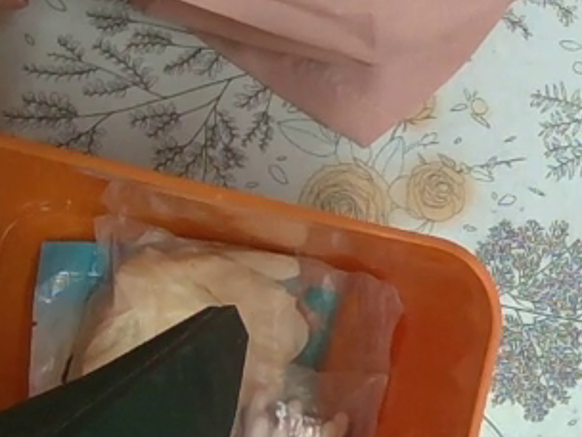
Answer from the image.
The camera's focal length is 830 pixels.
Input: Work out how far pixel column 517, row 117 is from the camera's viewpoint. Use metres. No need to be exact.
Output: About 0.36 metres.
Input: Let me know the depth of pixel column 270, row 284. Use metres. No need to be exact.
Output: About 0.33 metres.
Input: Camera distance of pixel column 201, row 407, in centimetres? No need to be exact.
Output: About 13 centimetres.
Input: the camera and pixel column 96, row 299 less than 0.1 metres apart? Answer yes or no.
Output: No.
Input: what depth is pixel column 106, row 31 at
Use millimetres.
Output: About 347 millimetres.
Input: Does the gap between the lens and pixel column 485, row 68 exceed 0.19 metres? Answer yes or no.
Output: Yes.
